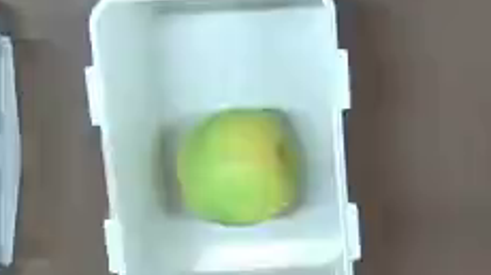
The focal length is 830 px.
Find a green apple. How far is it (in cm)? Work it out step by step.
Pixel: (240, 156)
Edges: (178, 167), (297, 167)
Apparent span = 297 - 178 = 119 px
Real span ≈ 8.3 cm
Distance from the camera = focal length * real span / apparent span = 830 * 8.3 / 119 = 57.9 cm
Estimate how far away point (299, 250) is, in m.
0.628
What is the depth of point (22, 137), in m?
0.619
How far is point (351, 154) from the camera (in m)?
0.617
